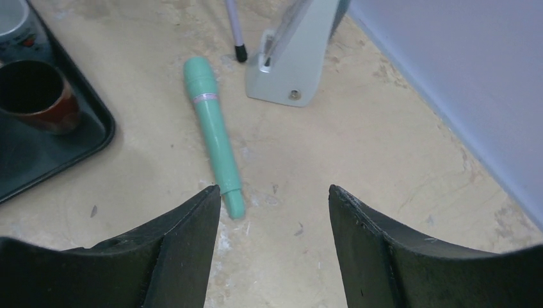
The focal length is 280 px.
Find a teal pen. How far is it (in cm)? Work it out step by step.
Position in the image: (200, 83)
Opposite edges: (192, 58), (241, 217)
Size in pixels = sqrt((241 - 192)^2 + (217 - 58)^2) = 166 px
Actual size ≈ 23.3 cm
Distance = focal length * actual size / size in pixels = 280 * 23.3 / 166 = 39.3 cm
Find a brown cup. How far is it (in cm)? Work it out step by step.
Position in the image: (38, 101)
Opposite edges: (40, 61), (40, 129)
Size in pixels = 129 - 61 = 68 px
Actual size ≈ 7.4 cm
Distance = focal length * actual size / size in pixels = 280 * 7.4 / 68 = 30.5 cm
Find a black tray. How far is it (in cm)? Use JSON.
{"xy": [38, 153], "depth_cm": 34.7}
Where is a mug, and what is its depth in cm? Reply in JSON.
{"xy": [25, 44], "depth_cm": 31.8}
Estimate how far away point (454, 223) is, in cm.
47.5
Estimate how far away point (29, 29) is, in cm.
31.6
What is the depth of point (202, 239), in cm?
10.7
